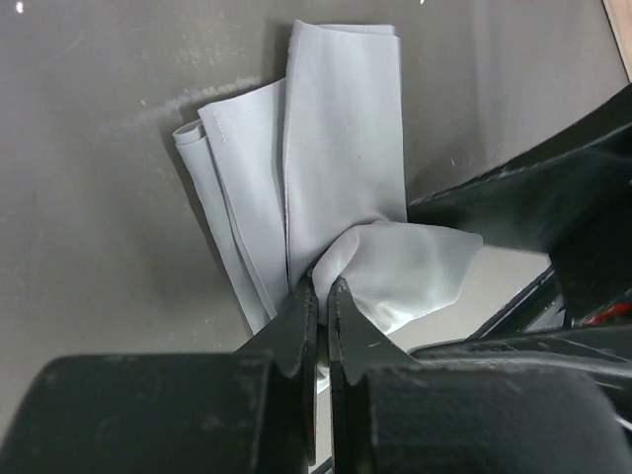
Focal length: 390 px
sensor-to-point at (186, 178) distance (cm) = 12
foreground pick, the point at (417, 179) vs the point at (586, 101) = point at (417, 179)
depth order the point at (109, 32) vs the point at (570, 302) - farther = point at (570, 302)
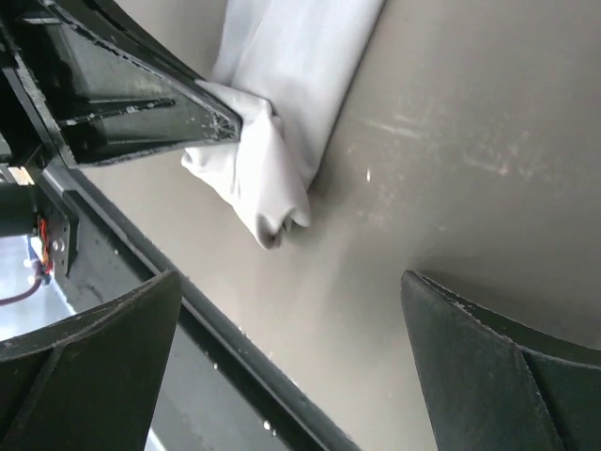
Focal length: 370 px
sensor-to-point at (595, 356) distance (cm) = 7
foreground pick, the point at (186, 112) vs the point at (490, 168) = point at (490, 168)
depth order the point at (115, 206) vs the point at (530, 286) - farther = point at (115, 206)
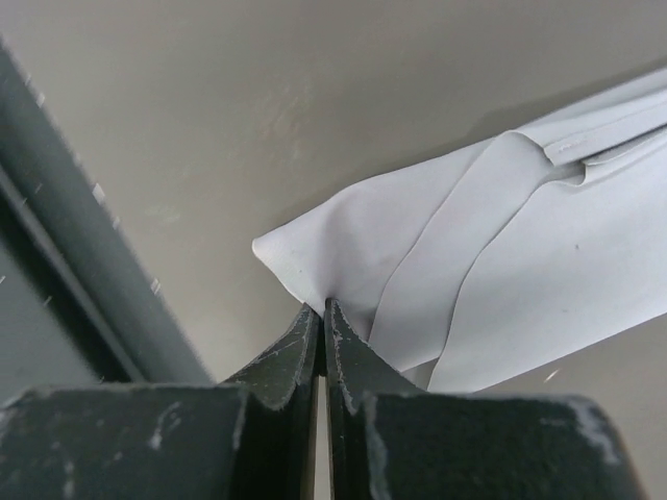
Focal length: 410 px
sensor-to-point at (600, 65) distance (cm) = 13
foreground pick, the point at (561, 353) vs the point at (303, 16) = point at (303, 16)
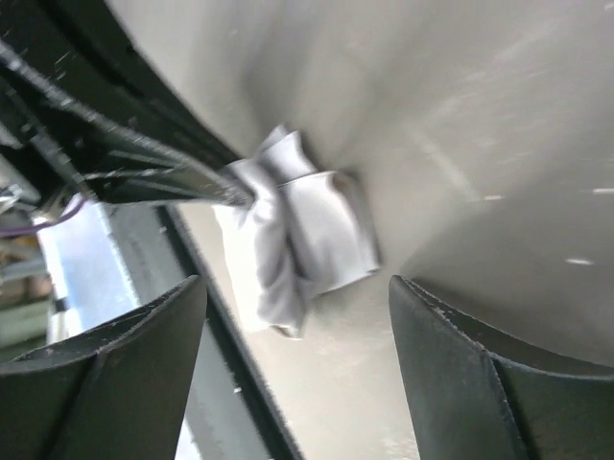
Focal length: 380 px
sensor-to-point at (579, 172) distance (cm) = 10
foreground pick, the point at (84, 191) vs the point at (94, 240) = point at (84, 191)
